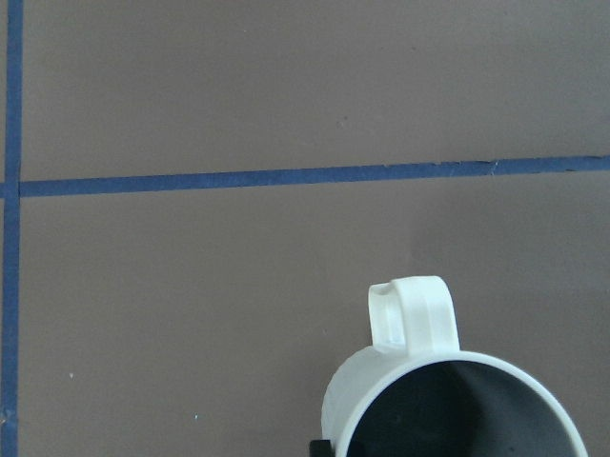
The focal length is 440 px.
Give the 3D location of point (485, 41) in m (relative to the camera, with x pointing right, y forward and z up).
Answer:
(0.120, 0.293, 0.126)

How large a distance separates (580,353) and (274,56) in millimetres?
271

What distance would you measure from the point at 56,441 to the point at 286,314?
0.156 metres

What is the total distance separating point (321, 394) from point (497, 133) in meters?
0.200

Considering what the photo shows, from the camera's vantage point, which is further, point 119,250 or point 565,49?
point 565,49

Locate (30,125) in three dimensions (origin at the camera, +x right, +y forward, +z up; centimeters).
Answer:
(-17.3, 27.9, 6.7)

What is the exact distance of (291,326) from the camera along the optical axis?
0.895 ft

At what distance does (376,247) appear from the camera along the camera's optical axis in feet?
0.914

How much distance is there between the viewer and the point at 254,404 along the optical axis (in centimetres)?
26.8

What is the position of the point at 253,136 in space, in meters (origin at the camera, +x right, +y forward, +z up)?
(-0.033, 0.283, 0.060)

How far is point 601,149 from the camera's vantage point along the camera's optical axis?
0.288 meters

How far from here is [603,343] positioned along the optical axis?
277 mm

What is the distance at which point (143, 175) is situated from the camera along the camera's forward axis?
0.278 metres

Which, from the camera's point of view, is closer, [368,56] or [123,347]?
[123,347]

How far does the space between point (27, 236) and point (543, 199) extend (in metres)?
0.326

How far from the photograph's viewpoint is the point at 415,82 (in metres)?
0.289

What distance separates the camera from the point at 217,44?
28.8 cm

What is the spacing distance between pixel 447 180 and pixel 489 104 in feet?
0.192

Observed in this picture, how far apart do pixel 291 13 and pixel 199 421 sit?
265 millimetres

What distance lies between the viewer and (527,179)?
285mm
